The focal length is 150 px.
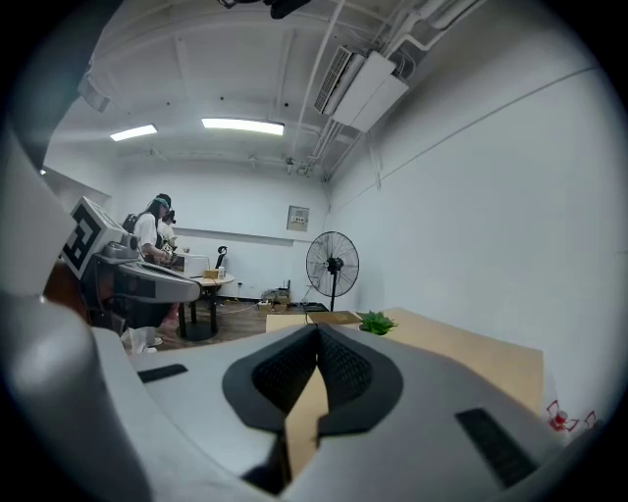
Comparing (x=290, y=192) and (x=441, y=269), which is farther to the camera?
(x=290, y=192)

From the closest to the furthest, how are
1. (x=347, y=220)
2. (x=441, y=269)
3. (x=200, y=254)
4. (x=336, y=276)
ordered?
(x=441, y=269), (x=336, y=276), (x=347, y=220), (x=200, y=254)

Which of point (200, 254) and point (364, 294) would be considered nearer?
point (364, 294)

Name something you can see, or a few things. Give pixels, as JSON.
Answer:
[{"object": "tabletop", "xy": [461, 358]}]

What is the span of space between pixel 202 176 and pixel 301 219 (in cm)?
238.7

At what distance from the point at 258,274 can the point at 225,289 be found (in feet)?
2.576

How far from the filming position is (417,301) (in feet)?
3.415

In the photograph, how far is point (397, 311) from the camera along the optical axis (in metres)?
0.983

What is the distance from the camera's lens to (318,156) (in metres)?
2.436

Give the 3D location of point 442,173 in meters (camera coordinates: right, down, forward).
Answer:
(0.960, -0.607, 0.867)

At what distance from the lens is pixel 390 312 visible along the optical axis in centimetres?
95.4

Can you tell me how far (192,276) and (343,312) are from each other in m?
1.613

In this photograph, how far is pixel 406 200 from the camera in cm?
123.0

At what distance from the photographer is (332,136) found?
6.574 ft

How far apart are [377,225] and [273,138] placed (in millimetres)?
2322

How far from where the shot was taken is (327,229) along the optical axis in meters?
3.115

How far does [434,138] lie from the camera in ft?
2.907

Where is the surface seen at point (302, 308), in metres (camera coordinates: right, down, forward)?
(-0.294, 1.134, 2.853)
